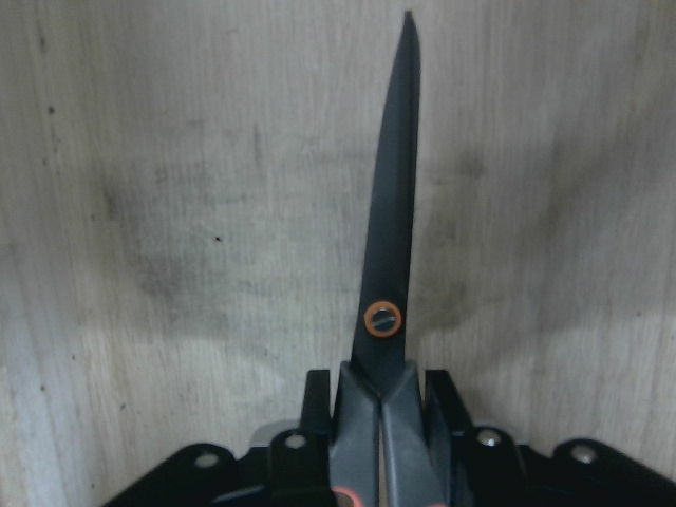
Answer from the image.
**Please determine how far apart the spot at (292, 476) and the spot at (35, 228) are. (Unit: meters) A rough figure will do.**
~0.11 meters

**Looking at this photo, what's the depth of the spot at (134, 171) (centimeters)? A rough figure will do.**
~15 centimeters

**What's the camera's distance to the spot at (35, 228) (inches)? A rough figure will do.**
~6 inches

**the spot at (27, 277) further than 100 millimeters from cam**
yes

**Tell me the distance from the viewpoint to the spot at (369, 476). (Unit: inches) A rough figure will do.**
~5 inches

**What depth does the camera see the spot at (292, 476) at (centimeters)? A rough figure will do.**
~9 centimeters

